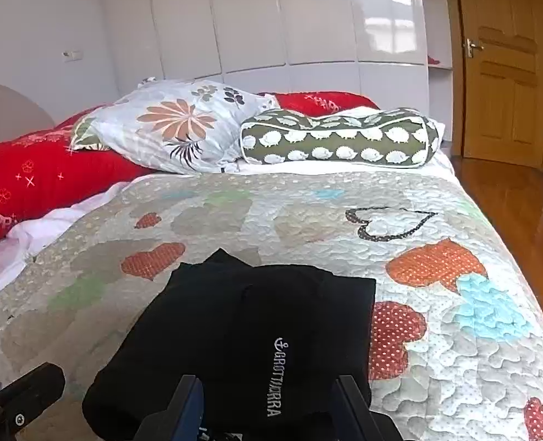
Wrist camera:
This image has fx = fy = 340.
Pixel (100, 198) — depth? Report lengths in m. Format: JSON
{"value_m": 0.76}
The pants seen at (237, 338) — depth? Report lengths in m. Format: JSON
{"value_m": 0.23}
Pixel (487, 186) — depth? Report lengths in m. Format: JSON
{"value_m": 2.00}
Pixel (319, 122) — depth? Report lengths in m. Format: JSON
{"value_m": 0.75}
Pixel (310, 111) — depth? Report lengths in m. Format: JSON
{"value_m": 1.13}
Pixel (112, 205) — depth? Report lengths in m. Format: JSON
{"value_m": 0.65}
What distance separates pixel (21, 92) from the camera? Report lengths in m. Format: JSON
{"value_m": 1.48}
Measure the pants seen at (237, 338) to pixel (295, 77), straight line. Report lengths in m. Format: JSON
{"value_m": 2.12}
